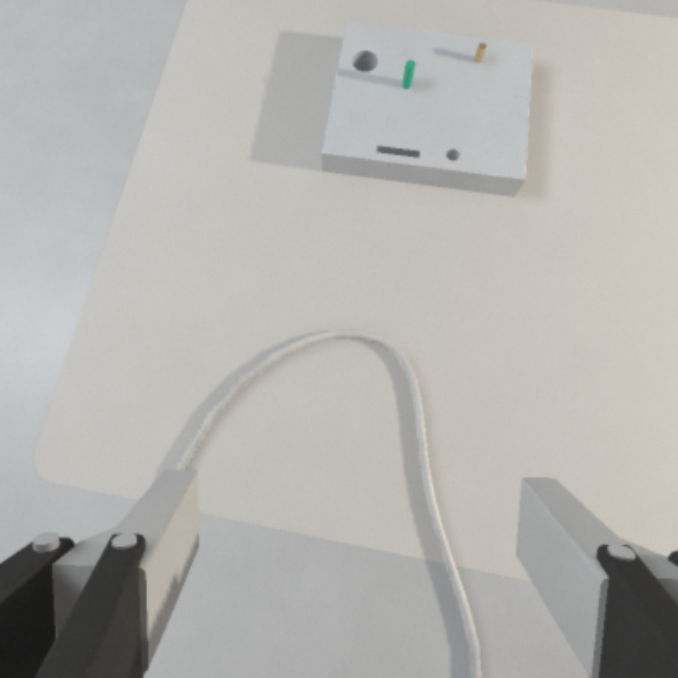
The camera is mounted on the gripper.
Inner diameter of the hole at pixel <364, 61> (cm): 1.9
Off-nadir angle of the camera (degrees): 15
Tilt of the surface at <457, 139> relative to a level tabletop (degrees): 0
